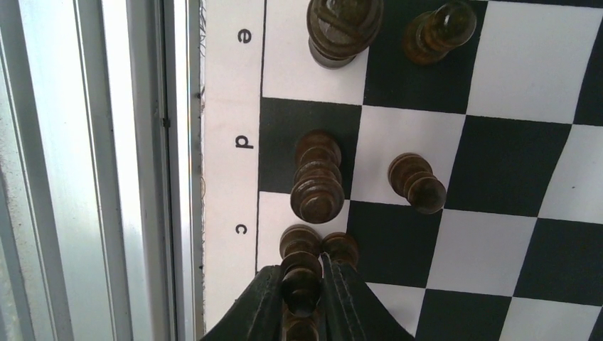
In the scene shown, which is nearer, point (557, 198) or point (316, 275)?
point (316, 275)

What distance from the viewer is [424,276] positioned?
0.129 meters

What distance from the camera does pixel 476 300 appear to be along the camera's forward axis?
0.131 metres

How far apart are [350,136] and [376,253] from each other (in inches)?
2.01

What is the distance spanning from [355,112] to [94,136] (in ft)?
0.334

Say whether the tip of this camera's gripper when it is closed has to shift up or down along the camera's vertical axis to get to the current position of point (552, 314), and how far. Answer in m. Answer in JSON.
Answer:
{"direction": "down", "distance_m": 0.027}

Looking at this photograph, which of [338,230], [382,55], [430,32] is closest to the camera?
[430,32]

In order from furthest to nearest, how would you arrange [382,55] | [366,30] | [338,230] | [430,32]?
[338,230] > [382,55] > [430,32] > [366,30]

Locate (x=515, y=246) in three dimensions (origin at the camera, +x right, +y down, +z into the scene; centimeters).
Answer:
(8.6, 3.0, 12.3)

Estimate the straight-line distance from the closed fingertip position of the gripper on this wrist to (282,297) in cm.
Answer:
1.2

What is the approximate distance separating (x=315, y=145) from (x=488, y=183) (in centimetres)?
6.9

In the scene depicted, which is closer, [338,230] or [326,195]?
[326,195]

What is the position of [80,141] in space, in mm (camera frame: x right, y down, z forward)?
(-87, -12, 119)

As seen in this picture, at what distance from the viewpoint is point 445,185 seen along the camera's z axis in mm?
117

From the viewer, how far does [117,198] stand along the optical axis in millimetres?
128

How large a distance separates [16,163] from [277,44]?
0.380 feet

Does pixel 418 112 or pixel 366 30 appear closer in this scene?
pixel 366 30

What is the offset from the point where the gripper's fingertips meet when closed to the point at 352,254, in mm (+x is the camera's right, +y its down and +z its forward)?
(18, -1, 26)

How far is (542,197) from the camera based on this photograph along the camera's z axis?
0.116m

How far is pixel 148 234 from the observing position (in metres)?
0.134

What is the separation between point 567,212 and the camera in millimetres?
117

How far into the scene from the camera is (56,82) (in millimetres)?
113

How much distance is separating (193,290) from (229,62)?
108 mm

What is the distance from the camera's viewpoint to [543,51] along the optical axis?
102 mm

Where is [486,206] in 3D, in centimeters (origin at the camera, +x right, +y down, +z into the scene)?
(7.2, 1.3, 11.9)

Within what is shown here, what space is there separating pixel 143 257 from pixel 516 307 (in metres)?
0.164

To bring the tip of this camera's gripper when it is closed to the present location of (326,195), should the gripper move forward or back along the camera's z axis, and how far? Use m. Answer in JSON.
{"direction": "back", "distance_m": 0.023}
